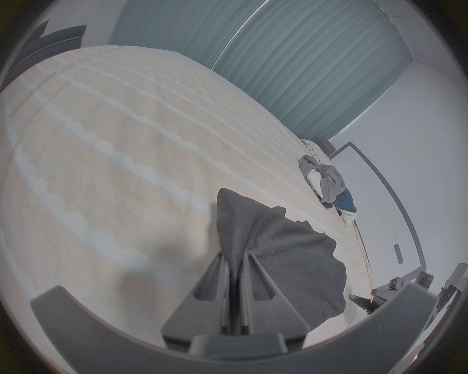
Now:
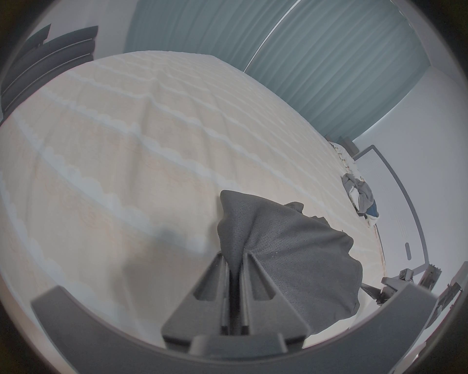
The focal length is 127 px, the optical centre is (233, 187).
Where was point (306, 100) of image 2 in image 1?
[276, 97]
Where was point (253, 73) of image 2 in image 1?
[222, 71]
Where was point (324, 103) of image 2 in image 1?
[295, 100]
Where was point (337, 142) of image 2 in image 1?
[311, 140]
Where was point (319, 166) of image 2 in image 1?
[242, 129]
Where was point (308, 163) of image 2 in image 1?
[211, 116]
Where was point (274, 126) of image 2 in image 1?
[175, 84]
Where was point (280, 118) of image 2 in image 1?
[205, 87]
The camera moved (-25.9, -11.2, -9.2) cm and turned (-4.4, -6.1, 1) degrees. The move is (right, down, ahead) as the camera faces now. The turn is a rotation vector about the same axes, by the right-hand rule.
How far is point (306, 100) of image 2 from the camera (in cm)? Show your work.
Same point in image 1: (276, 97)
Lens distortion: too large to triangulate
Depth ≈ 116.5 cm
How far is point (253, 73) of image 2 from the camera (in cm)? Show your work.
Same point in image 1: (222, 71)
Lens distortion: too large to triangulate
Depth ≈ 105.4 cm
